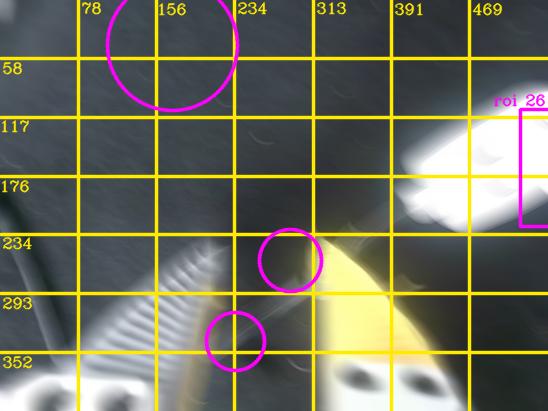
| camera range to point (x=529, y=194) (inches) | 5 |
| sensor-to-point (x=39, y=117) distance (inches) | 5 |
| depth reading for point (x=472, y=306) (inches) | 6 |
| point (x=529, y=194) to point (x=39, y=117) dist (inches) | 6 |
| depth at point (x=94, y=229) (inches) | 5 |
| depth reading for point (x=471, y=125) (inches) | 5 |
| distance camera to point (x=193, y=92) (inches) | 5 |
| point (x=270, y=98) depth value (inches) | 5 |
